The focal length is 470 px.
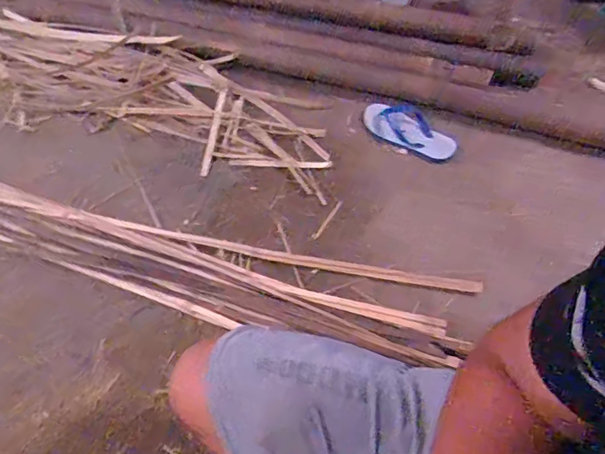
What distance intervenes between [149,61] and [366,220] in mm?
759

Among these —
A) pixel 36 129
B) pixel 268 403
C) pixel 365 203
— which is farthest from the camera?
pixel 36 129

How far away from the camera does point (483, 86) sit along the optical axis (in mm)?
1222

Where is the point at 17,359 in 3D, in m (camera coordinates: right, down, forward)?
(-0.578, 0.269, 0.952)

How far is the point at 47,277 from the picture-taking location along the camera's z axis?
1035mm

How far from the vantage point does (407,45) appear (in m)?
1.28

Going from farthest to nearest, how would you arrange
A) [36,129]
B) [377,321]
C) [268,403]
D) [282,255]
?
[36,129]
[282,255]
[377,321]
[268,403]

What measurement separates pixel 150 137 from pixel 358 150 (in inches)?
21.23

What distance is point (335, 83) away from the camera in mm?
1345

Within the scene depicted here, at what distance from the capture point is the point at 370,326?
920mm

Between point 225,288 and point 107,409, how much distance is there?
1.027ft

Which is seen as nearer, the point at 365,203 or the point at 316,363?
the point at 316,363

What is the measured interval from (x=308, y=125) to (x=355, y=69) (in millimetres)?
223

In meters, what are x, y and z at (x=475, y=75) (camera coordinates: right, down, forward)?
(0.461, -0.404, 1.261)

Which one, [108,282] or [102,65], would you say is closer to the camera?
[108,282]

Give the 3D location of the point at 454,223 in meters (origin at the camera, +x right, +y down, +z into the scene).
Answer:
(0.354, -0.008, 1.097)

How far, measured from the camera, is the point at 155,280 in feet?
3.28

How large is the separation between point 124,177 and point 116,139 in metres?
0.11

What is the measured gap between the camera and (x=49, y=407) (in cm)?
89.2

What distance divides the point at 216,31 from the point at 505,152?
0.86 m

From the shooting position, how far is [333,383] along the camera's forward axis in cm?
52.2

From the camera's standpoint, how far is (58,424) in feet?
2.86

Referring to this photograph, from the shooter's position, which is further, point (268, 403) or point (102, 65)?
point (102, 65)
